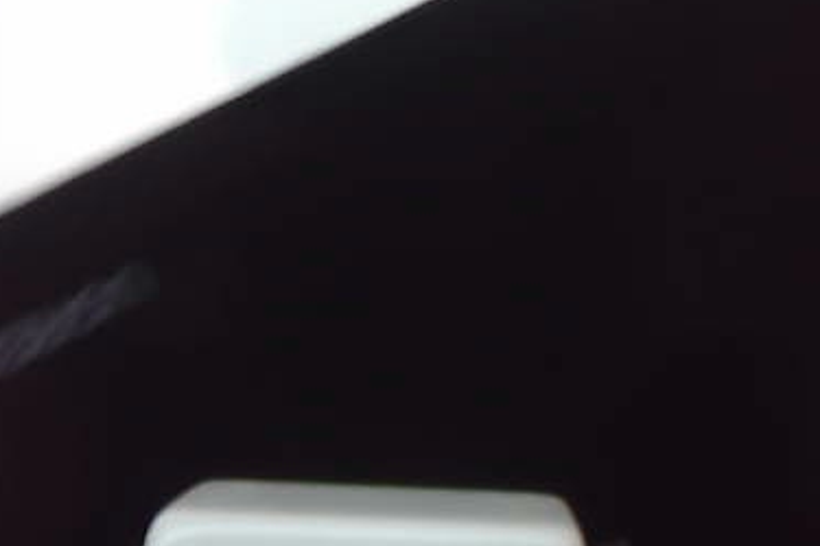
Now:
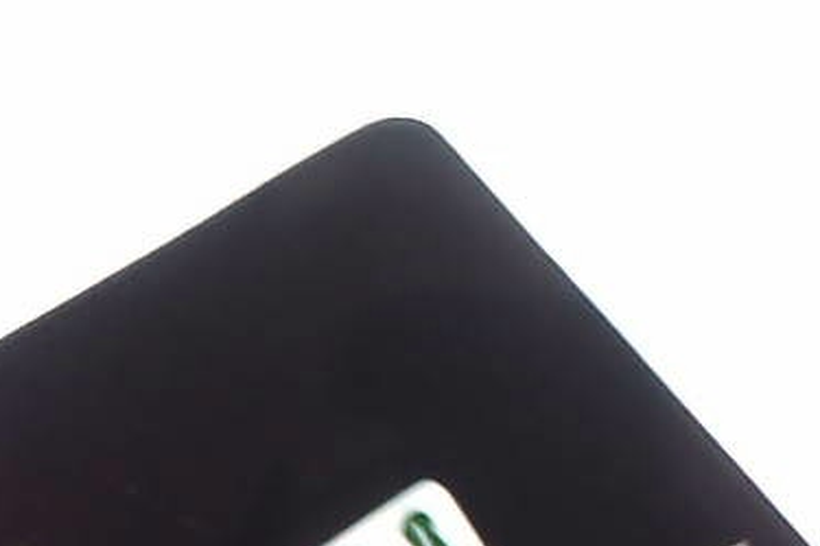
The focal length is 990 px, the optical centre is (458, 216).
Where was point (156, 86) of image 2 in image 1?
out of view
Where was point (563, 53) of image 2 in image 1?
out of view
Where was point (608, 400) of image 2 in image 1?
out of view
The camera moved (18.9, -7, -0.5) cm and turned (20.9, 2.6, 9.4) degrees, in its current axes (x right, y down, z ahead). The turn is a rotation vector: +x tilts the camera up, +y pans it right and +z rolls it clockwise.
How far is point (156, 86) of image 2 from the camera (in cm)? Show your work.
Match in image 1: out of view, so can't triangulate
Depth ≈ 26.4 cm
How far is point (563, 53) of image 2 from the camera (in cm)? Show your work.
Match in image 1: out of view, so can't triangulate
Depth ≈ 27.5 cm
